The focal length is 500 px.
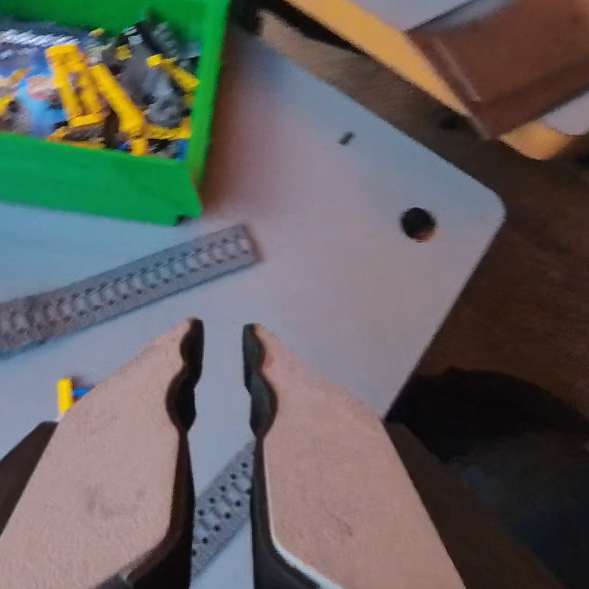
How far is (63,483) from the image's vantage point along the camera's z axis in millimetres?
73

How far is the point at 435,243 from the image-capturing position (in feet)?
1.624

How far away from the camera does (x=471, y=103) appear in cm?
44.4

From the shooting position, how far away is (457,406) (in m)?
0.799

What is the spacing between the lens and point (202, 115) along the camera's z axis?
0.427 m

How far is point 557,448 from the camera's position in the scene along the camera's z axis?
388 mm

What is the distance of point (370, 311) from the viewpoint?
1.486 feet

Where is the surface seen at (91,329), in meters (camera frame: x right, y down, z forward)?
(-0.167, 0.031, 0.388)

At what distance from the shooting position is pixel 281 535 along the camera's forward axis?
0.226 feet

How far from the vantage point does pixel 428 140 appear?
1444mm
